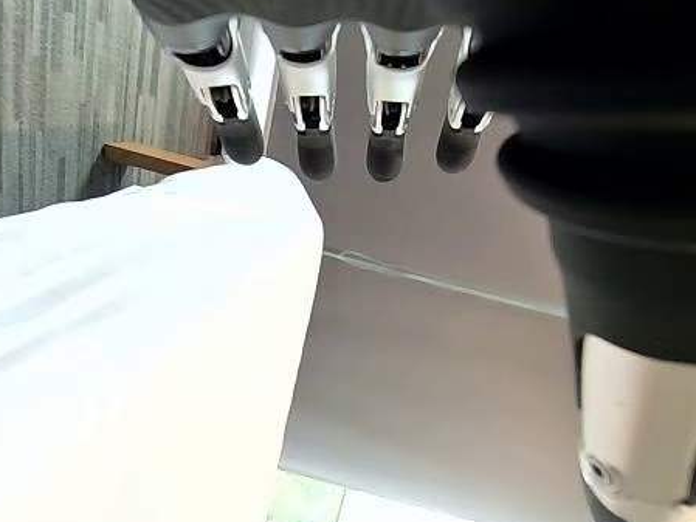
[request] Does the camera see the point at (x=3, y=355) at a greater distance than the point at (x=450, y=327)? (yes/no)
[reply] no
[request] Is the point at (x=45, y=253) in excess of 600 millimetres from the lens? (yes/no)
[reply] no
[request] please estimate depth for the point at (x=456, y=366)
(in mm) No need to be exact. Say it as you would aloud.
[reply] one thousand three hundred twelve millimetres
